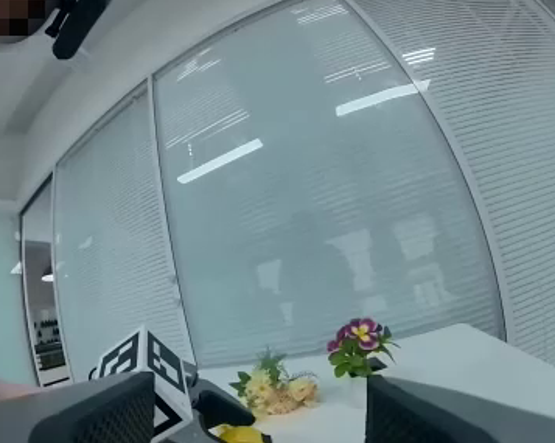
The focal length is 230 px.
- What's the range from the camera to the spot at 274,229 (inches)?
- 31.2 in
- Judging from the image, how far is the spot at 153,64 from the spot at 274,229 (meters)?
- 1.244 m
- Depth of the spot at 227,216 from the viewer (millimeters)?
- 848 mm
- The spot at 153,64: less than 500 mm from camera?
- no
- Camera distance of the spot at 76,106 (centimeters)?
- 141.4 cm
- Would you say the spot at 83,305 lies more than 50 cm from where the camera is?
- yes
